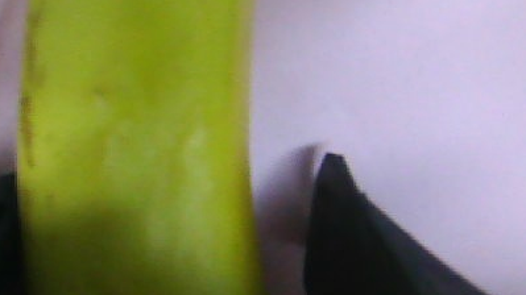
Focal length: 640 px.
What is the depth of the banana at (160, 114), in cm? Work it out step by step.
Real span: about 3.5 cm
Endpoints: (20, 124), (247, 109)
Span in the image = sqrt((247 - 20)^2 + (124 - 109)^2) = 227 px
Distance = focal length * real span / span in the image = 640 * 3.5 / 227 = 9.9 cm
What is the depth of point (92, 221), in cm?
9.6
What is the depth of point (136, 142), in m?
0.095
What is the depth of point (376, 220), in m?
0.102
